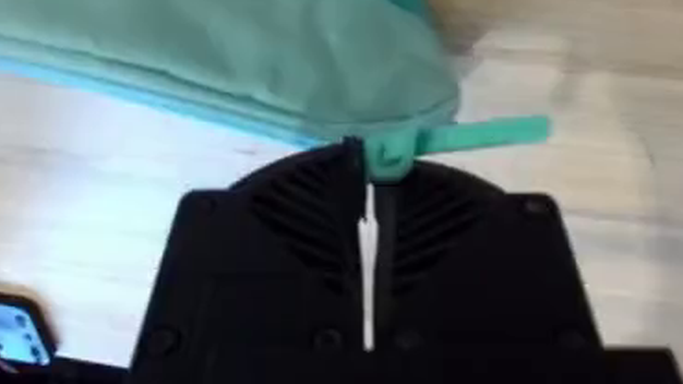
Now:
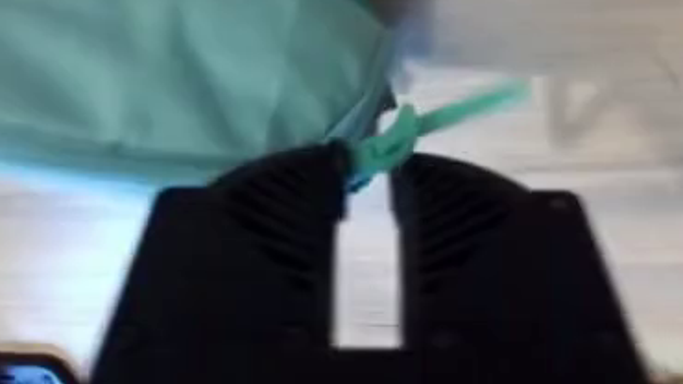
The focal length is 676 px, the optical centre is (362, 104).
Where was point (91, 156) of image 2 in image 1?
moved
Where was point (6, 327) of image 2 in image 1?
out of view
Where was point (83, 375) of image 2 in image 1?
[54, 320]
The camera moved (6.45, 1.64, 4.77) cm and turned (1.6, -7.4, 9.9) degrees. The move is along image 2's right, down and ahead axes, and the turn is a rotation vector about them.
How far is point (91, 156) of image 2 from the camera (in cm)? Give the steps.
Match in image 1: it moved, so can't triangulate
Depth ≈ 21.0 cm
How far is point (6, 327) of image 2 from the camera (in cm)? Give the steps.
Match in image 1: out of view, so can't triangulate
Depth ≈ 45.9 cm
